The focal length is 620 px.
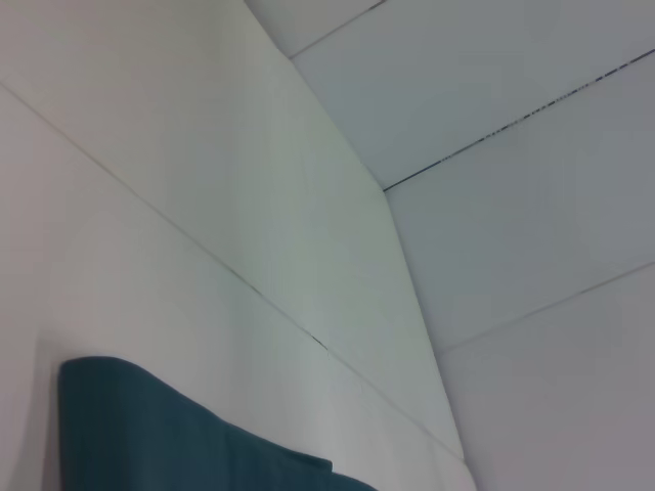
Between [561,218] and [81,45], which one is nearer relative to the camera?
[81,45]

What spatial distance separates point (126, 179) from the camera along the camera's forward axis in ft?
1.399

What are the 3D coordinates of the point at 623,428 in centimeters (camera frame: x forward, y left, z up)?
(88.5, -42.6, -25.1)

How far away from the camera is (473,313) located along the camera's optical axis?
1.086 meters

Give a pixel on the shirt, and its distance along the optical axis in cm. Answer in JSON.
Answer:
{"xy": [155, 436], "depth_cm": 31.0}

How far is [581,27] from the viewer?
109.1cm

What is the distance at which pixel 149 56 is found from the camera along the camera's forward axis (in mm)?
549

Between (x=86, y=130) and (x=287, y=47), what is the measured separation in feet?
2.218

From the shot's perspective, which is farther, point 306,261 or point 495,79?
point 495,79

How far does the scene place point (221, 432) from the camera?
386mm

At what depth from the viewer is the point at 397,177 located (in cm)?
128.3

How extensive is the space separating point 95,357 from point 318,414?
0.277m

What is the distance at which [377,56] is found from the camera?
1.071 meters

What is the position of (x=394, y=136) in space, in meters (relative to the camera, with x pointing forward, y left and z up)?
(1.202, -0.142, 0.219)

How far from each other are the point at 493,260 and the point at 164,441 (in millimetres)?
889

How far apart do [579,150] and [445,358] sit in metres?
0.445

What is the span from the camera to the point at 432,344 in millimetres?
1098

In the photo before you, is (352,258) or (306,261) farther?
(352,258)
